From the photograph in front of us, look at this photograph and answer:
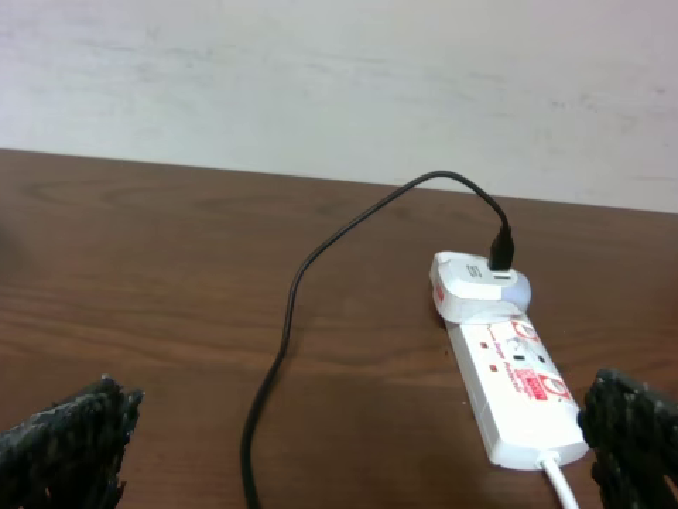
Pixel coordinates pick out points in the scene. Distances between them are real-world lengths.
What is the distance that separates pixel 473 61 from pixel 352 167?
19.4 cm

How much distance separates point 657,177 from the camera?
60.6 cm

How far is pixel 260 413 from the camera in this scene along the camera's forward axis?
0.29 metres

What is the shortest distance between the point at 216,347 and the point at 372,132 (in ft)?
1.16

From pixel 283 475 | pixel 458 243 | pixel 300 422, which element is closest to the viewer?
pixel 283 475

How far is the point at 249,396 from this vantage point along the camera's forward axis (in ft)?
1.00

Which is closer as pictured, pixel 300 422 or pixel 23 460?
pixel 23 460

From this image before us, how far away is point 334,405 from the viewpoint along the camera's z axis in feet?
1.00

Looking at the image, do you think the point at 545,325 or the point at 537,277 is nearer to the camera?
the point at 545,325

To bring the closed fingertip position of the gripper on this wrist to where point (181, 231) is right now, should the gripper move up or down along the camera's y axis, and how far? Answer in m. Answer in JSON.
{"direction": "up", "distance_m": 0.058}

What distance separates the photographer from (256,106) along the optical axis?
0.56 meters

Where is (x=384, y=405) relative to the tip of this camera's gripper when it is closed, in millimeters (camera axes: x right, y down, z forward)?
(30, 67, 214)

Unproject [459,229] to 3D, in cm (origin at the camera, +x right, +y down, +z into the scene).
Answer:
(14.0, -2.9, 53.1)

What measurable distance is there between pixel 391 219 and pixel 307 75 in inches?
7.84

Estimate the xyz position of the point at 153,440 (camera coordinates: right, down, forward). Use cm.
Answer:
(-10.9, 10.9, 27.0)

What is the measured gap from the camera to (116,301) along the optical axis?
36.9 cm

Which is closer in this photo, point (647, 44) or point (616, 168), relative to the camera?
point (647, 44)

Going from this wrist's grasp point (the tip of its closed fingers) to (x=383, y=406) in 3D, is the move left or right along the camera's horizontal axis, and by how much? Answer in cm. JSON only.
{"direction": "right", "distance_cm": 2.9}

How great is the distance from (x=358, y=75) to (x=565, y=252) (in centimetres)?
31.5

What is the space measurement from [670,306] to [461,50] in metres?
0.35

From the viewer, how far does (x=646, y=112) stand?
0.56m

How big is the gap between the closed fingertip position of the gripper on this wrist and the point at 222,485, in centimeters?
19.3

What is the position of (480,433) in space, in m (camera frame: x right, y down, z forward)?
(0.092, 0.115, 0.295)

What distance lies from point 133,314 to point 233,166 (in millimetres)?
296

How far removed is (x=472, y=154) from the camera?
59.3cm

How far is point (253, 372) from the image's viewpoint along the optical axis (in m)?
0.32

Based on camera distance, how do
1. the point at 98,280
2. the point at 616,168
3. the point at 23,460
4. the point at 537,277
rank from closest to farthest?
1. the point at 23,460
2. the point at 98,280
3. the point at 537,277
4. the point at 616,168
